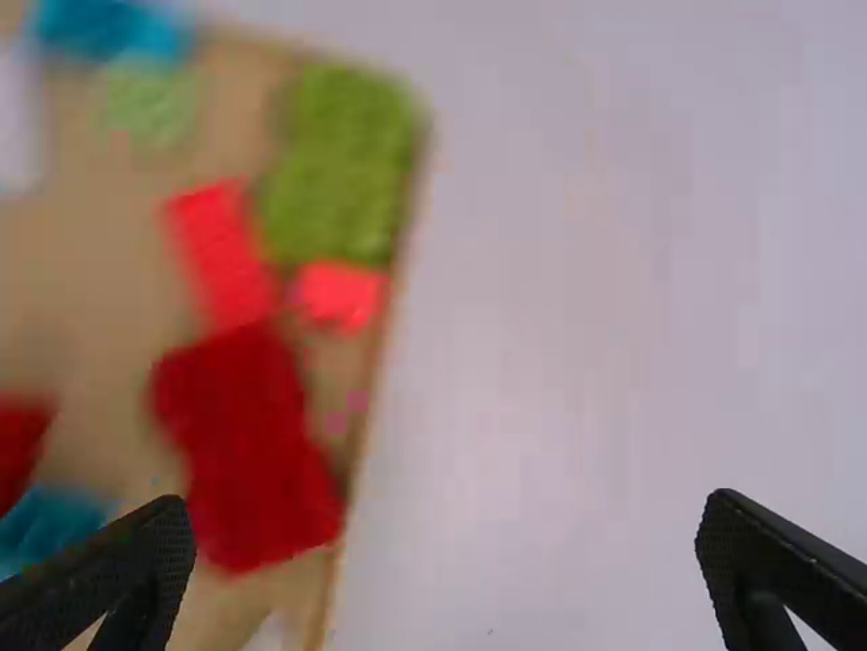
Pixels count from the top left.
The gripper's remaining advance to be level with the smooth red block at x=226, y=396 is 12 centimetres.
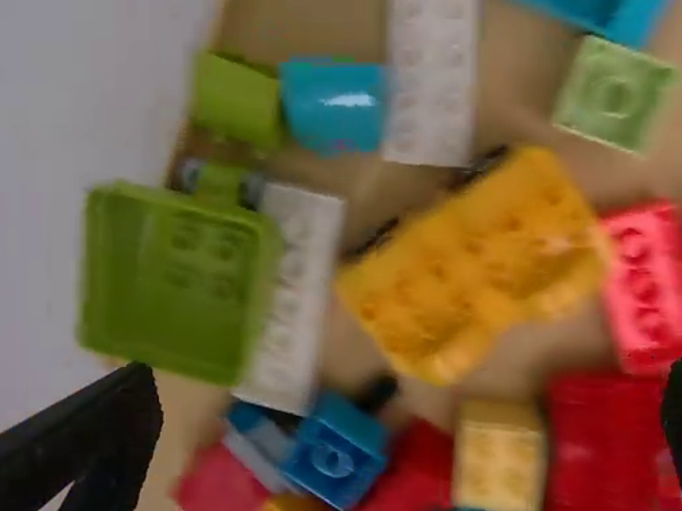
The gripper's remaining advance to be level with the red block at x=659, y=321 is 9 centimetres.
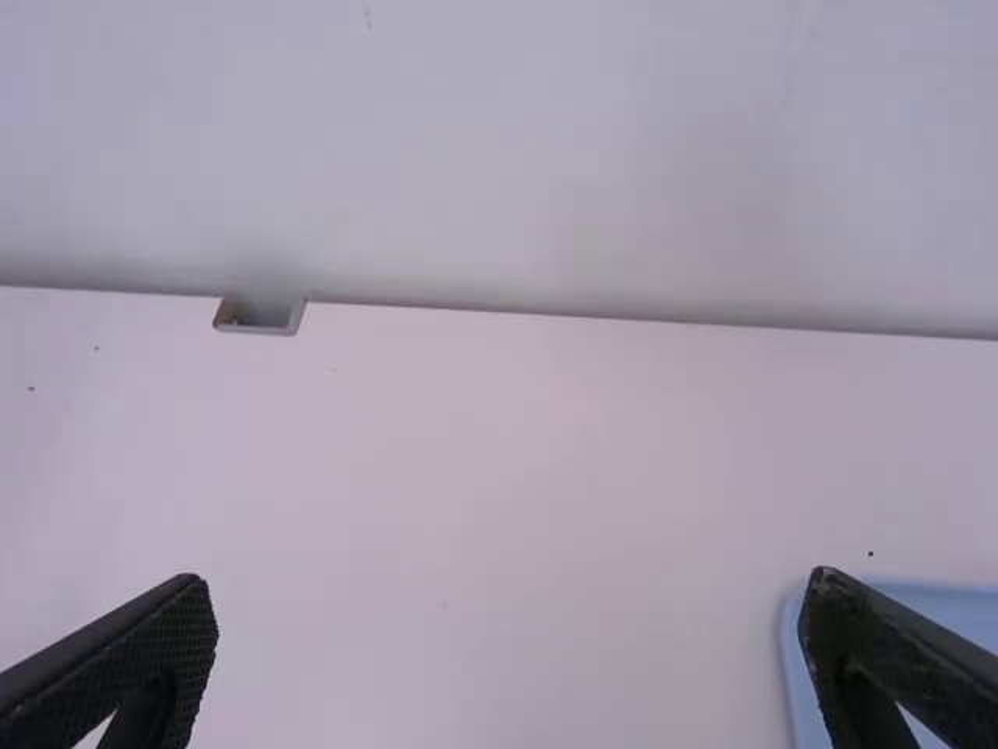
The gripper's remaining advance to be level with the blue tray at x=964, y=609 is 18 centimetres.
